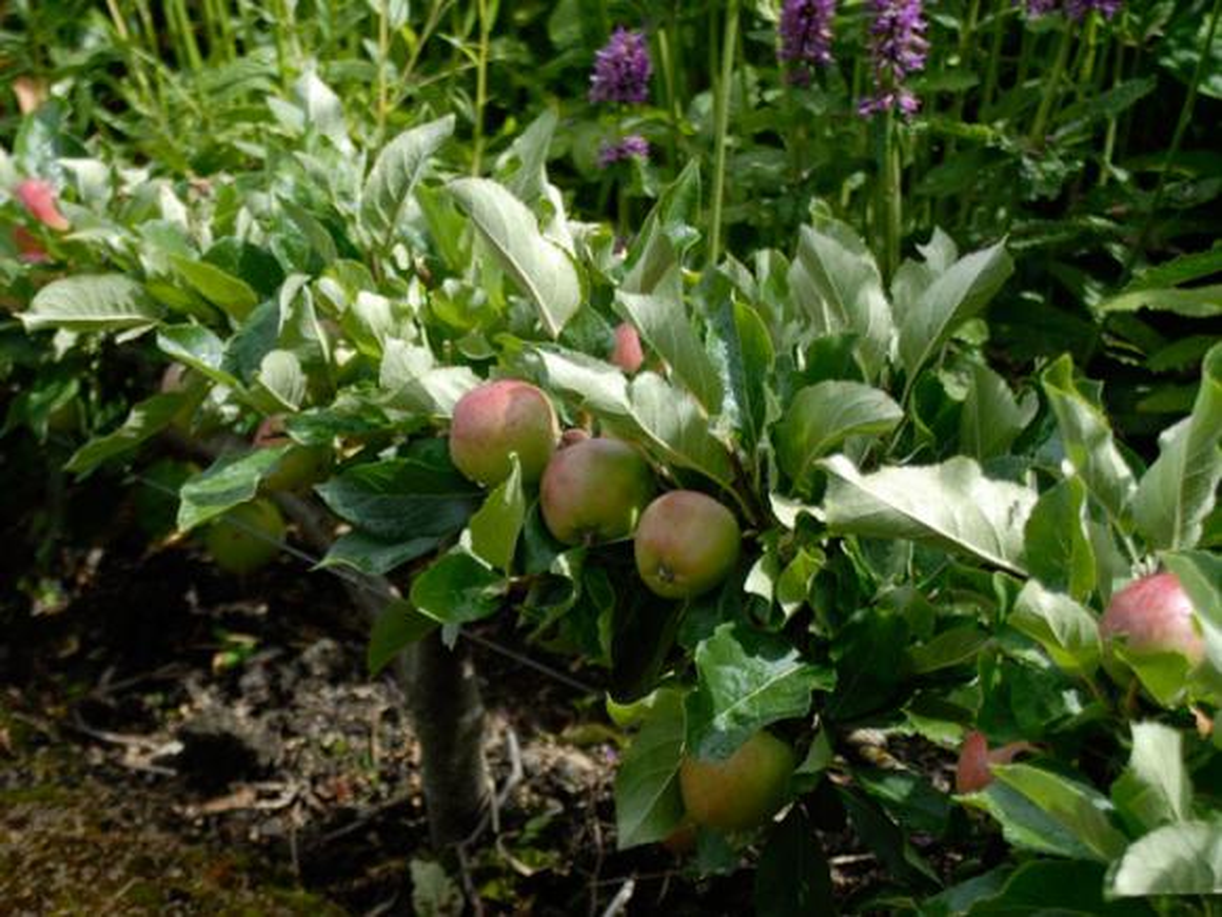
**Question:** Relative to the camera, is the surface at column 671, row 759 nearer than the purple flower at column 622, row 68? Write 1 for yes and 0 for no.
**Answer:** 1

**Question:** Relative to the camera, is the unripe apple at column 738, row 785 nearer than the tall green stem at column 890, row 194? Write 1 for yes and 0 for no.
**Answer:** 1

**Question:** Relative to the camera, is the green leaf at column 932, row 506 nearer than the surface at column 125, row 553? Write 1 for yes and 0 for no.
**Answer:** 1

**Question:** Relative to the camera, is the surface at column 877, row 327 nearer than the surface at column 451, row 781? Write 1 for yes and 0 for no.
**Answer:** 1

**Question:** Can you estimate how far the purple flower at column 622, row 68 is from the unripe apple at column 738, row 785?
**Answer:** 0.71 m

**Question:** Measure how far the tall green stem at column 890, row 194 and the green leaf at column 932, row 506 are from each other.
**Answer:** 0.66 m

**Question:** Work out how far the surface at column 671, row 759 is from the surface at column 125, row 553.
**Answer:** 1.23 m

